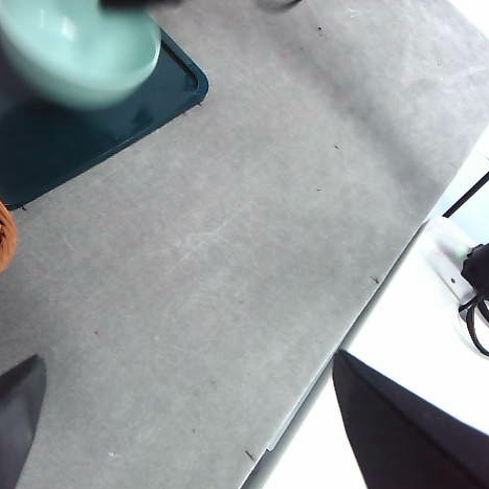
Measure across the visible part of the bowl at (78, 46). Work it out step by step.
True size ≈ 11.7 cm
Opposite edges: (6, 55), (158, 55)
Size in pixels = 158 - 6 = 152 px
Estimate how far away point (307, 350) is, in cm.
40.3
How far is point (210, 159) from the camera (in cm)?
45.7
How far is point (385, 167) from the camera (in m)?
0.554
